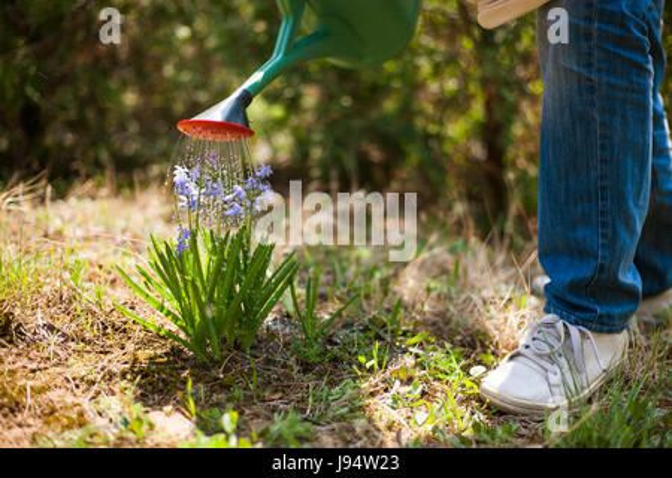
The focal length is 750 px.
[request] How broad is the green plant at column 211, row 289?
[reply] about 1.0ft
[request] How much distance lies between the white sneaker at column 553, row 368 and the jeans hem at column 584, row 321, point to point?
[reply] about 0.3ft
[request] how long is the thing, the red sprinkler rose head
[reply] about 0.4ft
